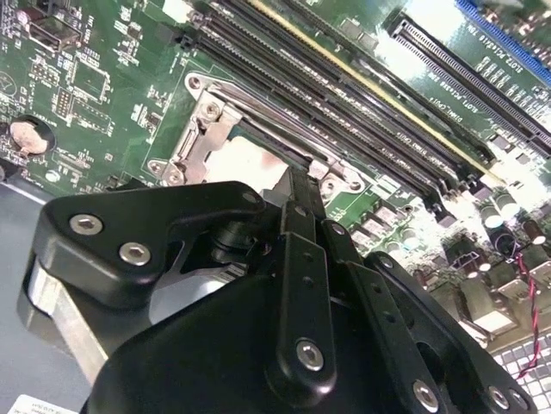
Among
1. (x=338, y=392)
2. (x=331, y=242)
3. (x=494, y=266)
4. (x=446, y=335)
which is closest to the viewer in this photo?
(x=338, y=392)

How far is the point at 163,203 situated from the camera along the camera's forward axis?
0.289 ft

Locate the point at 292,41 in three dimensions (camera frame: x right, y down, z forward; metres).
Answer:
(0.007, -0.068, 0.141)

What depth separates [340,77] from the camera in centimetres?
14.6

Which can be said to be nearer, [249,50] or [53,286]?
[53,286]

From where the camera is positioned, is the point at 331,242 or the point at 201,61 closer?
the point at 331,242

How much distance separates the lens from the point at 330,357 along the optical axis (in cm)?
6.4

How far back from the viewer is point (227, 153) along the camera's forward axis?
0.565 ft

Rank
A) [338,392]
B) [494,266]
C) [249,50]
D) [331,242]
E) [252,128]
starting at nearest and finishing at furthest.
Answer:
[338,392] < [331,242] < [249,50] < [252,128] < [494,266]

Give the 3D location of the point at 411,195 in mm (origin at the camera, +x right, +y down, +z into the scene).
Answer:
(73, -5, 180)

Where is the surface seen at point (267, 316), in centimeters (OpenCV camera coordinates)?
(-0.2, 2.4, 7.5)

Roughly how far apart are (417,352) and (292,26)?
0.408ft

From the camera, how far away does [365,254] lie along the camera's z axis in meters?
0.208

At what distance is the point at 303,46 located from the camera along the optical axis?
0.141m

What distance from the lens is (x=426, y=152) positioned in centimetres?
16.3

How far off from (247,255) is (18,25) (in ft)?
0.506

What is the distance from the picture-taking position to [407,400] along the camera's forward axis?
63 mm

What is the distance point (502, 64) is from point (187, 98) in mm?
138

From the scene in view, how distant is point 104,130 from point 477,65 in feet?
0.594

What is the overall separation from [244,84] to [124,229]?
4.13 inches

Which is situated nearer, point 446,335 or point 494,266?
point 446,335

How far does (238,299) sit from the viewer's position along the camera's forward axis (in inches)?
3.02

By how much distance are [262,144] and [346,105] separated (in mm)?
44
